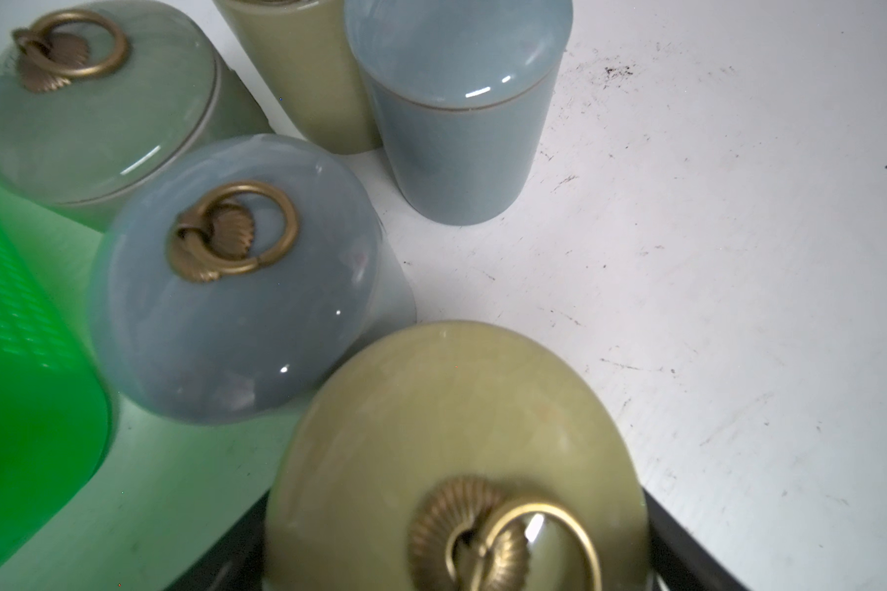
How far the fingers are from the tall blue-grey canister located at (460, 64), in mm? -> approximately 115 mm
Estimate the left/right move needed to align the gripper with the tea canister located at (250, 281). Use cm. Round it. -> left: 5 cm
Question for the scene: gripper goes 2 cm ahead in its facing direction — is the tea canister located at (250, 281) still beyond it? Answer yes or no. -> no
